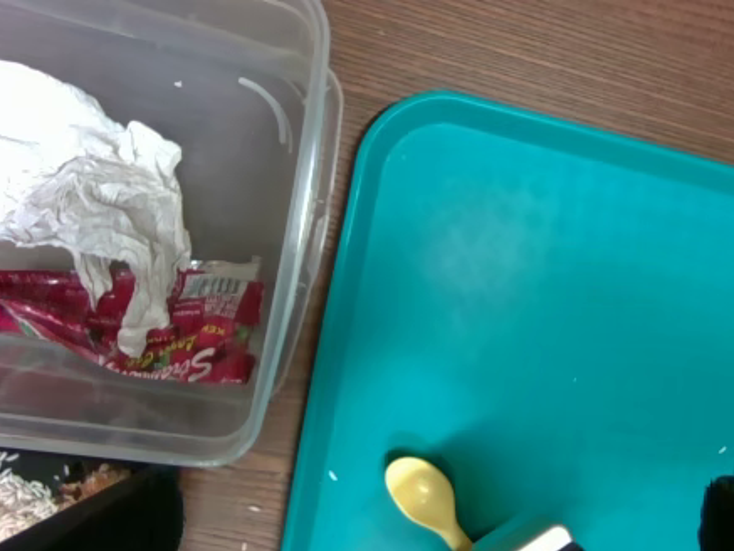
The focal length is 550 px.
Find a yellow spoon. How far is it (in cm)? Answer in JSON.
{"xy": [417, 484], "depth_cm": 32.1}
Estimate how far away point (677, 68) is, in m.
0.329
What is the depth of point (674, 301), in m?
0.347
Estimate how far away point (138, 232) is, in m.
0.260
